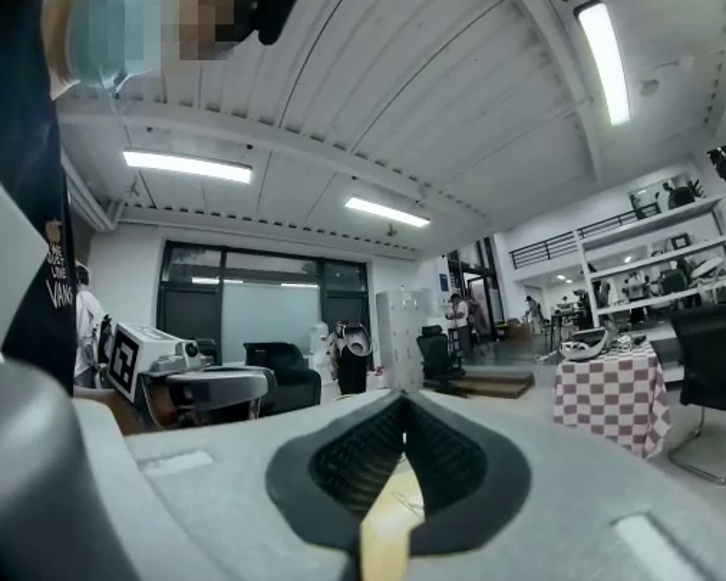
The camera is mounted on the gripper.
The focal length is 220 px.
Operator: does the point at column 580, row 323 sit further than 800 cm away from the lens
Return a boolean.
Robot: false
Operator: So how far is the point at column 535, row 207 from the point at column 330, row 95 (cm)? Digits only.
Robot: 313.5
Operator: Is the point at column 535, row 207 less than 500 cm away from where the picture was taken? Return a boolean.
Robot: true
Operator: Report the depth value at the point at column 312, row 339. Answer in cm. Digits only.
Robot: 331.2
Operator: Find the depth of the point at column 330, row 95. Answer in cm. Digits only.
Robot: 135.9
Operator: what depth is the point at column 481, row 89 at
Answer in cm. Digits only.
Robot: 117.7
